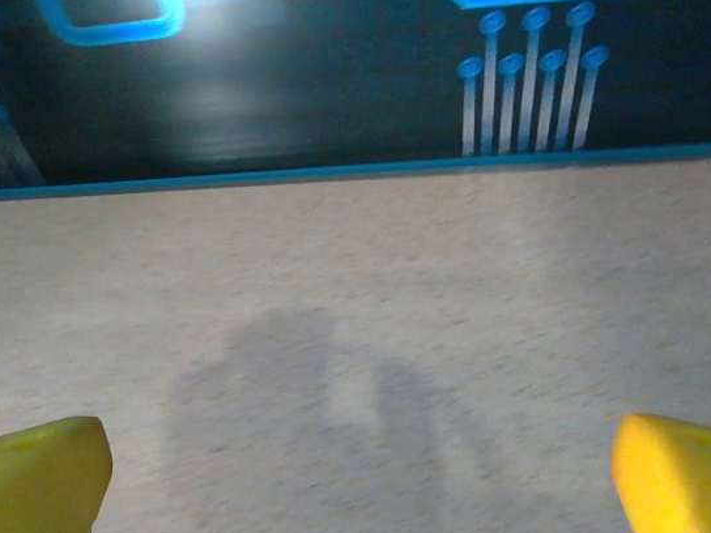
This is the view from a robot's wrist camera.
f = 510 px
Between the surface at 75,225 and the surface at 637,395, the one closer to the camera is the surface at 637,395.
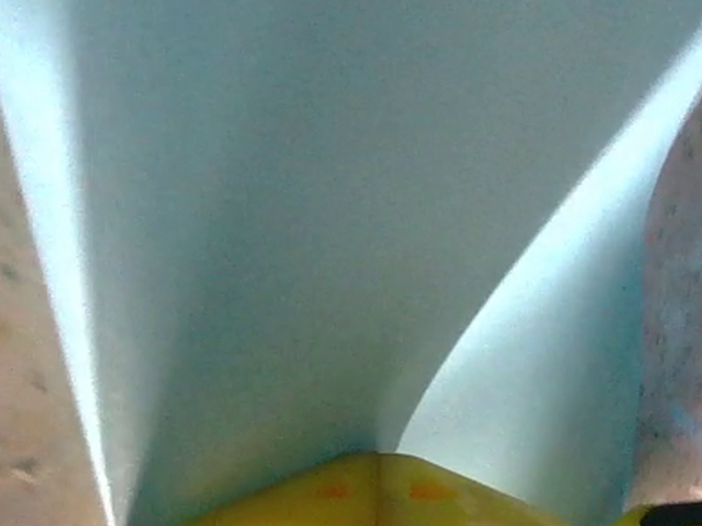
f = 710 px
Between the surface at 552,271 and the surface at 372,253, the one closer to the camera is the surface at 372,253.
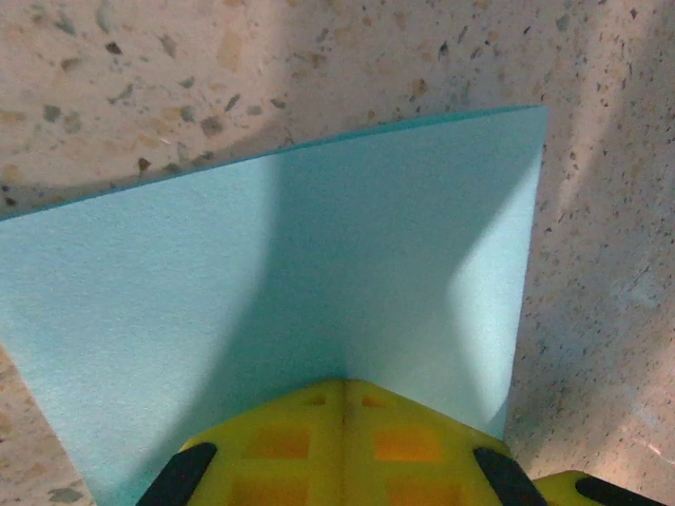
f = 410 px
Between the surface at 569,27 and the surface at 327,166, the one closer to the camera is the surface at 327,166.
